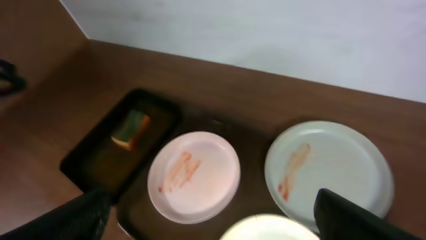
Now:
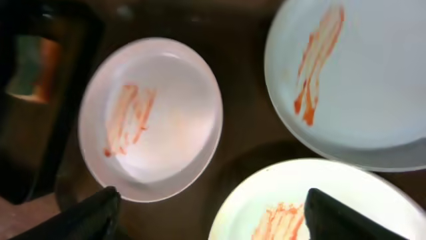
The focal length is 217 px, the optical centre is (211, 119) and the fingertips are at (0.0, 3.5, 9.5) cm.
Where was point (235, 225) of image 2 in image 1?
out of view
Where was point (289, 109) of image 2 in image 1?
[275, 188]
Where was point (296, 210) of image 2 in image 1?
out of view
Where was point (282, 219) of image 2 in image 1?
out of view
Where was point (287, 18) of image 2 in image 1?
[281, 142]
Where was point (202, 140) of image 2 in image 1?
[222, 195]
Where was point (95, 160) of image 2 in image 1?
[152, 192]
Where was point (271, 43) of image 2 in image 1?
[272, 151]
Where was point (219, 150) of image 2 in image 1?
[231, 204]
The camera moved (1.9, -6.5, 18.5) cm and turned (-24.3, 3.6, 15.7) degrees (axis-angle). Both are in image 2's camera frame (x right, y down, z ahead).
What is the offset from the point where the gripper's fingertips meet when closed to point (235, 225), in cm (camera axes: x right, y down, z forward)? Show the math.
In image 1: out of view, so can't triangulate
Estimated depth ≈ 21.1 cm
Right of the camera = (x - centre x) · depth / focal length = (235 - 211) · 21.1 / 217 = 2.3 cm
Down from the camera = (y - centre y) · depth / focal length = (225 - 119) · 21.1 / 217 = 10.3 cm
From the fingertips = (right, down, depth) - fingertips = (2.3, 10.3, 21.1) - (0.0, 3.5, 9.5) = (2.3, 6.8, 11.6) cm
Between the fingers? no
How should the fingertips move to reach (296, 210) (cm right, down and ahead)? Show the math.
In image 1: out of view, so can't triangulate
Estimated depth ≈ 20.1 cm
Right of the camera = (x - centre x) · depth / focal length = (296 - 211) · 20.1 / 217 = 7.9 cm
Down from the camera = (y - centre y) · depth / focal length = (210 - 119) · 20.1 / 217 = 8.4 cm
From the fingertips = (right, down, depth) - fingertips = (7.9, 8.4, 20.1) - (0.0, 3.5, 9.5) = (7.9, 4.9, 10.6) cm
Between the fingers? no
